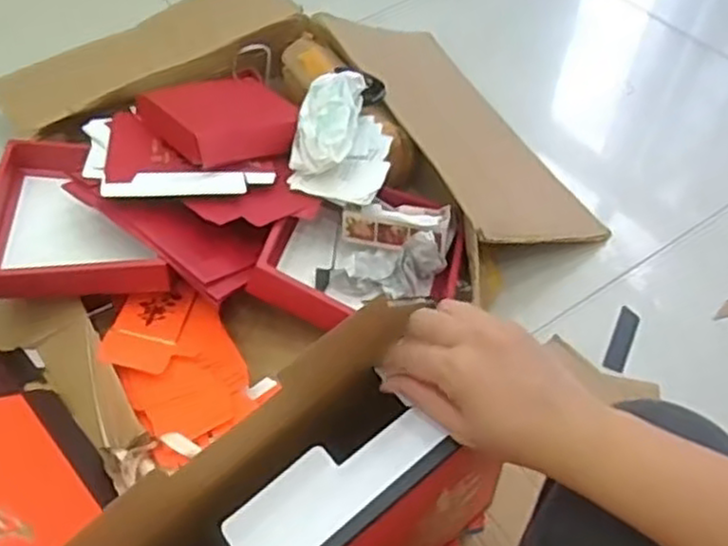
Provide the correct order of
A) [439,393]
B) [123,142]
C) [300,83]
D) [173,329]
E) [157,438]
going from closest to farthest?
[439,393] → [157,438] → [173,329] → [123,142] → [300,83]

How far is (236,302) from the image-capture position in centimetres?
117.2

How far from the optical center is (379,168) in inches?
44.59

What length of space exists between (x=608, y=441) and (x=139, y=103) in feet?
3.353

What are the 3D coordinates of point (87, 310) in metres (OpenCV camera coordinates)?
(-0.416, 0.056, 1.064)

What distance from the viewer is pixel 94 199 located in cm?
104.4

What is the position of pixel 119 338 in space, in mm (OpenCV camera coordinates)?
(-354, 95, 1026)

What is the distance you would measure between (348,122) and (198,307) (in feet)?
1.171

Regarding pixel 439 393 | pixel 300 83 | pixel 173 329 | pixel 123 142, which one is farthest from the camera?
pixel 300 83

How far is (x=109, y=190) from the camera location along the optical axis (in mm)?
1021

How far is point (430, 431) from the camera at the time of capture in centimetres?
51.2

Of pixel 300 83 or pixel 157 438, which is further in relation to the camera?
pixel 300 83

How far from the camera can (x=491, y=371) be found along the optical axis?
462mm

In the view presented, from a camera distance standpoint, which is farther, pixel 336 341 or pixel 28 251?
pixel 28 251

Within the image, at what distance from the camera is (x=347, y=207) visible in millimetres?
1121

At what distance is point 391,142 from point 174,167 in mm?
342

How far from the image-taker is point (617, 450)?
0.444 metres

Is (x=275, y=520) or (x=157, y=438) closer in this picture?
(x=275, y=520)

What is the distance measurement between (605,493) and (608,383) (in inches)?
26.08

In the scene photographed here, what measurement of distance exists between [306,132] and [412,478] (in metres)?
0.717

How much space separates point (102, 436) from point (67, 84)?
2.133ft

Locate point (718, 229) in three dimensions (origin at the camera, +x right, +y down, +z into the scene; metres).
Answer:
(0.753, -0.095, 1.671)

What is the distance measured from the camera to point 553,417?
1.482 feet
